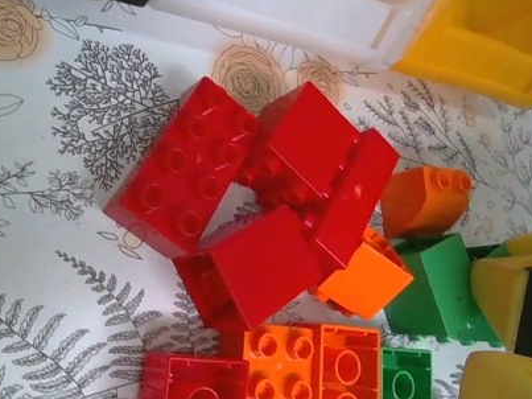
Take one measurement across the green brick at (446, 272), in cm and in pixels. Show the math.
Real size ~ 4.8 cm
Opposite edges: (440, 340), (450, 235)
Apparent size = sqrt((450 - 440)**2 + (340 - 235)**2) = 105 px
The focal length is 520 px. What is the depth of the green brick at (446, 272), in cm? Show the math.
Depth = focal length * real size / apparent size = 520 * 4.8 / 105 = 23.8 cm
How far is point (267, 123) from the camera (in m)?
0.209
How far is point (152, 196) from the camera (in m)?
0.178
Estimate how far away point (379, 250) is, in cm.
22.0
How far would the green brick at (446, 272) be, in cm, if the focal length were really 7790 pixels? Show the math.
Depth = focal length * real size / apparent size = 7790 * 4.8 / 105 = 356.1 cm
